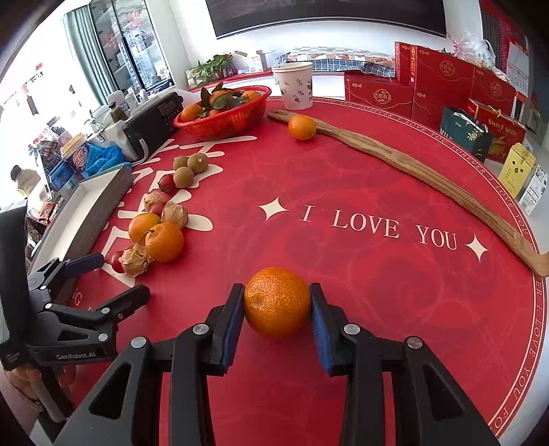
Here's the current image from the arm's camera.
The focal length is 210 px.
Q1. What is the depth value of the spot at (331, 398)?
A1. 0.091 meters

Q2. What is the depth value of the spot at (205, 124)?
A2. 0.256 meters

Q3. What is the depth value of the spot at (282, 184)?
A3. 0.205 meters

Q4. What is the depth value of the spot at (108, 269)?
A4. 0.182 meters

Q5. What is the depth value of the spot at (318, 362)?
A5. 0.106 meters

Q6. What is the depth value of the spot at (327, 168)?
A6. 0.209 meters

